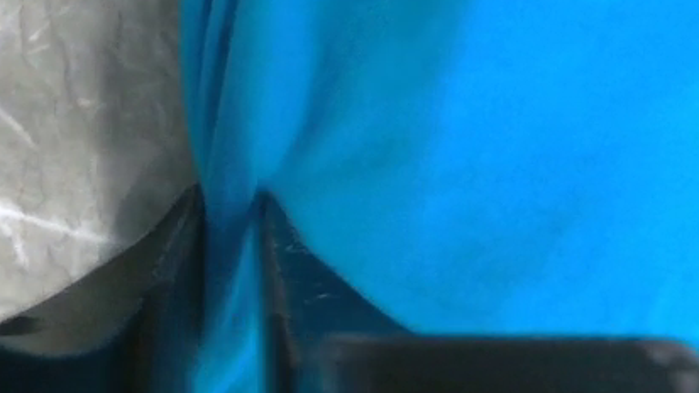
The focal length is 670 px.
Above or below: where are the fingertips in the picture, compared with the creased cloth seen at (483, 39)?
Below.
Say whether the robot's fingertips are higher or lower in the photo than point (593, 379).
Higher.
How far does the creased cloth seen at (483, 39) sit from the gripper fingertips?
Around 6.8 centimeters.
